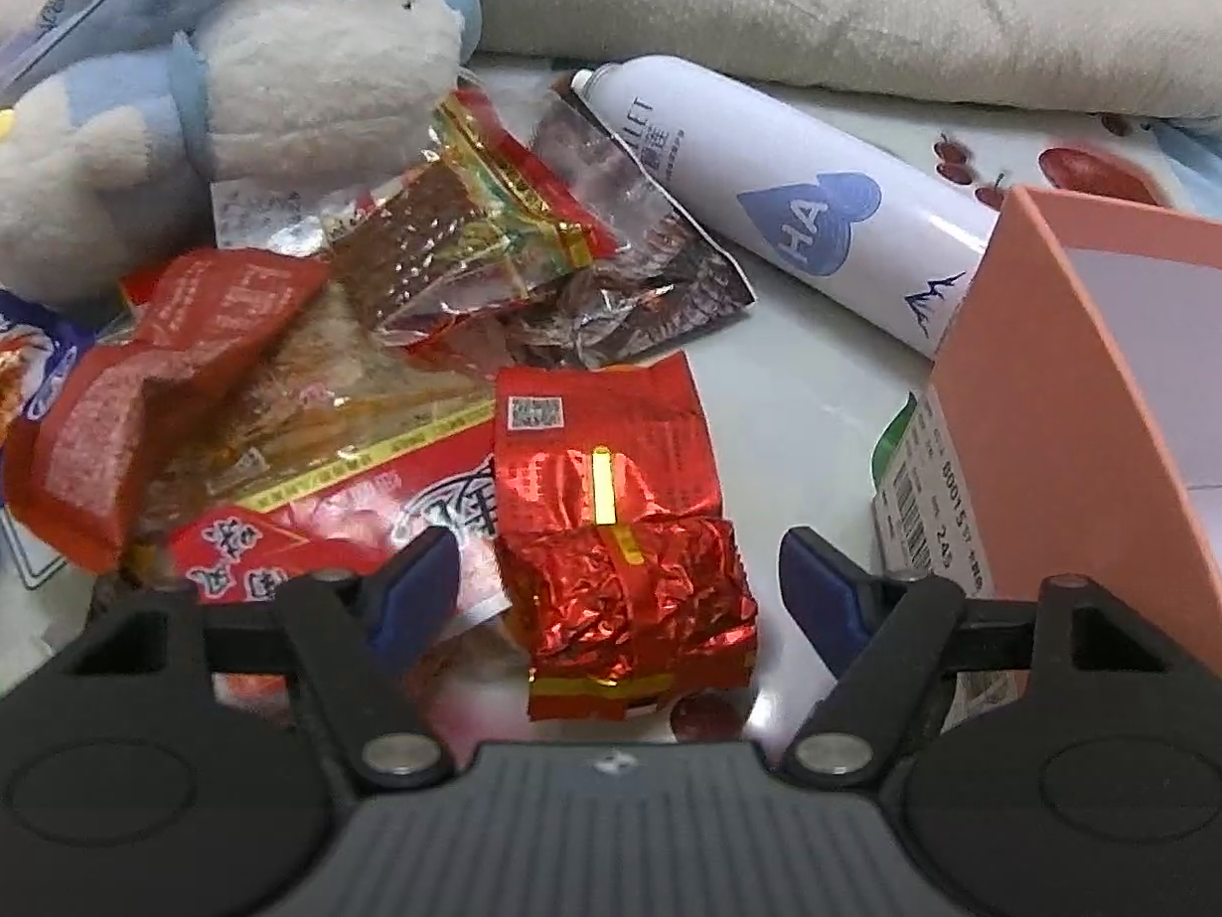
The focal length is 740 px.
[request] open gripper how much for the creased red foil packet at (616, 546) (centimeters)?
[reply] 5.4
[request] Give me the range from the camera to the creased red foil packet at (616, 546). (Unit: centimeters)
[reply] 16.0
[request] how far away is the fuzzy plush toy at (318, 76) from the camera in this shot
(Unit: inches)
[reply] 9.4
